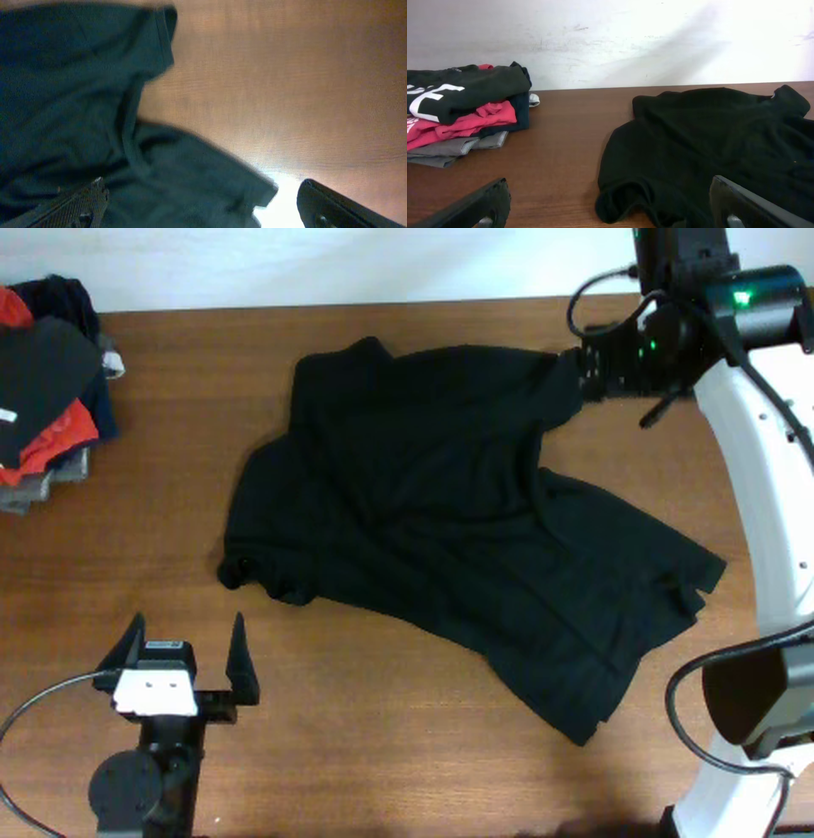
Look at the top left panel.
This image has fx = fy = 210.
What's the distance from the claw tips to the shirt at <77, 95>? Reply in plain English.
The gap from the gripper tips to the shirt at <77, 95> is around 30.5 cm.
